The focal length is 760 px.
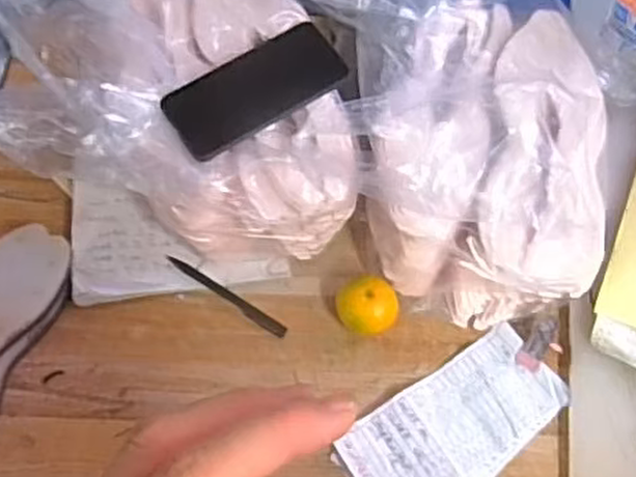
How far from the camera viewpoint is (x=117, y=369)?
719 millimetres

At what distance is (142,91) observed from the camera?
2.224 ft

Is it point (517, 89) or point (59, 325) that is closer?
point (517, 89)

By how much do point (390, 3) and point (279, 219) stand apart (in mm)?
232

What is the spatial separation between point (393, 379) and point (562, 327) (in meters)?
0.165

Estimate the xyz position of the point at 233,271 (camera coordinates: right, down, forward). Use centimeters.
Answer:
(-8.2, 3.2, 74.3)

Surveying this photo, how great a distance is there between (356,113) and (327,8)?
115 millimetres

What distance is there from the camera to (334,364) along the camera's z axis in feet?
2.335

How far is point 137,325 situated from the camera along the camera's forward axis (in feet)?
2.407

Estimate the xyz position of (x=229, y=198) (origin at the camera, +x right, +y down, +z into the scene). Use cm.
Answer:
(-7.7, -3.5, 66.9)

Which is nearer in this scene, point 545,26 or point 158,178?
point 158,178

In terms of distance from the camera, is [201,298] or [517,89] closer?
[517,89]

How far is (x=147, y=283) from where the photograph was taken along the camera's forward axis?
2.410 ft

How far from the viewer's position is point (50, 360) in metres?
0.717

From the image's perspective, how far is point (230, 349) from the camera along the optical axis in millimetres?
721

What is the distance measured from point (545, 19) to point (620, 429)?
38.8 centimetres

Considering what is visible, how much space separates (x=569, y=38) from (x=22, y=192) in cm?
59.1

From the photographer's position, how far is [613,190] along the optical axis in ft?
2.392

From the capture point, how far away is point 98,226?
76.5 centimetres

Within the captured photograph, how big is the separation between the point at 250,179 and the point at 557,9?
1.149ft

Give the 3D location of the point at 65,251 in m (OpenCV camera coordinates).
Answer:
(-0.240, 0.012, 0.730)
